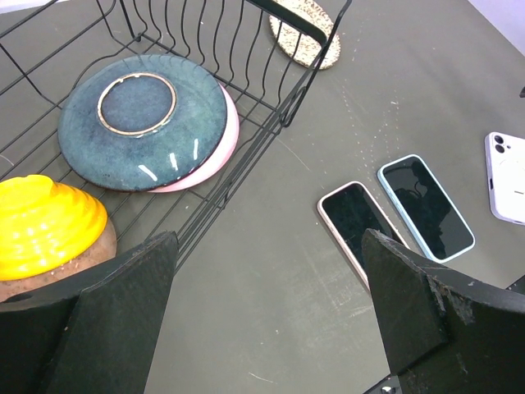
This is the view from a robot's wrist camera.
> Imagine arms parked at each side of the frame. Which arm, left or right, would need to stretch more to reach the blue phone?
left
> If this photo were flipped horizontally, which side would the blue phone be on, right or left?
left
> Tapping the light blue case at (383, 182) on its left edge sends it which way, away from the centre or toward the centre of the image?
away from the centre
